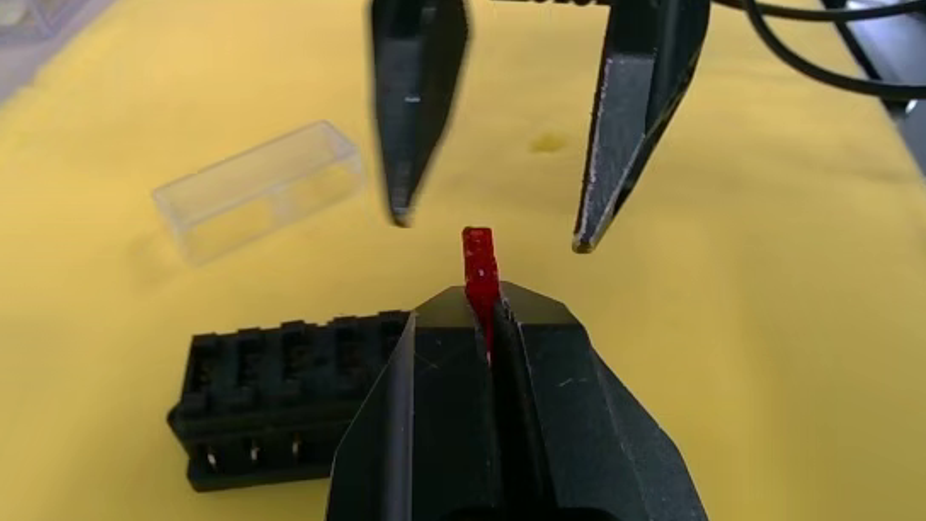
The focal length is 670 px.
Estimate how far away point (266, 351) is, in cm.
21.7
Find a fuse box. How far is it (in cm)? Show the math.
Pixel: (280, 395)
Edges: (282, 324), (300, 479)
Size in pixels = sqrt((300 - 282)**2 + (479 - 324)**2) = 156 px
Real size ~ 5.0 cm
Distance from the camera = focal length * real size / size in pixels = 670 * 5.0 / 156 = 21.5 cm
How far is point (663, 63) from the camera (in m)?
0.104
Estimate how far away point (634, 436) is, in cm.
6.6
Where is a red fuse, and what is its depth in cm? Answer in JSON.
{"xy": [479, 273], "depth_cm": 9.0}
